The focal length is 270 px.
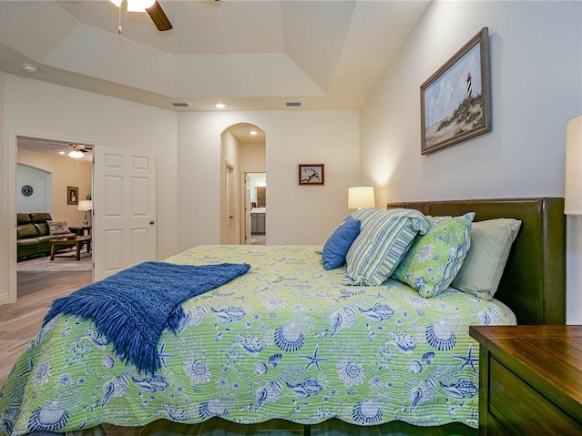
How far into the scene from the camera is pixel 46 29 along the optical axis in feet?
9.55

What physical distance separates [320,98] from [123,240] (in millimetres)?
3597

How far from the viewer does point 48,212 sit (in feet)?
25.5

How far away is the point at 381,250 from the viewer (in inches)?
56.0

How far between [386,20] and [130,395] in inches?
124

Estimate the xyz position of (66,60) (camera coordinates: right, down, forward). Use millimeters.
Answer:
(-2643, -1858, 3173)

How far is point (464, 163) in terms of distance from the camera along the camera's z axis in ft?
5.90

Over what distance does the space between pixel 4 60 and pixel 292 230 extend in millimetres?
4056

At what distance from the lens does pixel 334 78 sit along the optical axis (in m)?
3.38

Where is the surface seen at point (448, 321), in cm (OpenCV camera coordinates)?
(63, 42, 109)

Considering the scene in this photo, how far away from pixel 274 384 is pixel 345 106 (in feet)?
13.4

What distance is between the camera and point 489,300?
3.94 feet

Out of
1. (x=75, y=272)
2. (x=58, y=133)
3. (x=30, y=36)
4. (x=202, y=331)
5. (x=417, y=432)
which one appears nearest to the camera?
(x=202, y=331)

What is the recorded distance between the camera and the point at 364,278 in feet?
4.62

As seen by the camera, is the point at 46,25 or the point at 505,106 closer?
the point at 505,106

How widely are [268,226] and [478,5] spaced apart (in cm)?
350

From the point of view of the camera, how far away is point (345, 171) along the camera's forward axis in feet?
14.4

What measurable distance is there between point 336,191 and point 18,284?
509cm

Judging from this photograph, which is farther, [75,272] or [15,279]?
[75,272]

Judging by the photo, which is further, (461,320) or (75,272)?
(75,272)

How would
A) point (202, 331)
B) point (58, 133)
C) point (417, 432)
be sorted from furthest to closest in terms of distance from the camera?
point (58, 133)
point (417, 432)
point (202, 331)

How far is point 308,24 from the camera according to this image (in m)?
2.69

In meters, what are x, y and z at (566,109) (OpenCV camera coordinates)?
(1.17, -0.46, 1.14)
